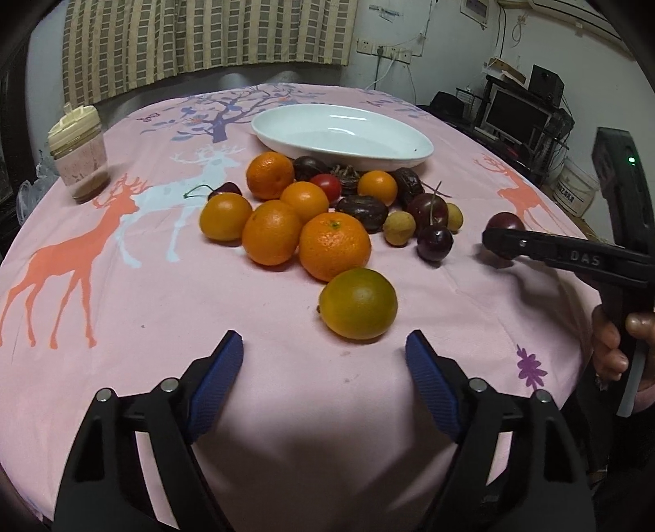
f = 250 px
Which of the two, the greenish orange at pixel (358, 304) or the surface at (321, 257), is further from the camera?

The surface at (321, 257), by depth.

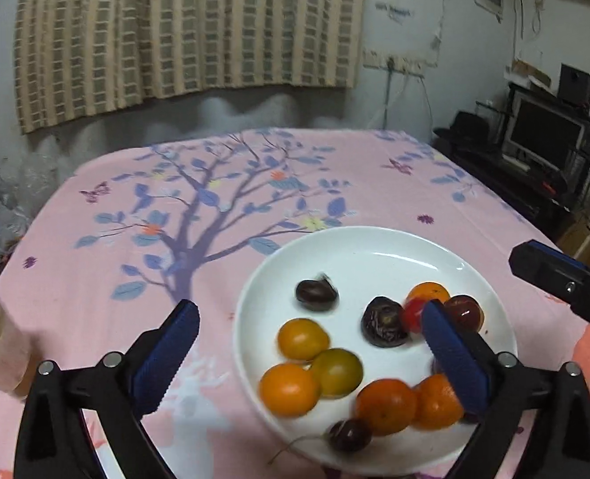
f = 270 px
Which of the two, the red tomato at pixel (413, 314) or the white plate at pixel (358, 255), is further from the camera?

The white plate, by depth.

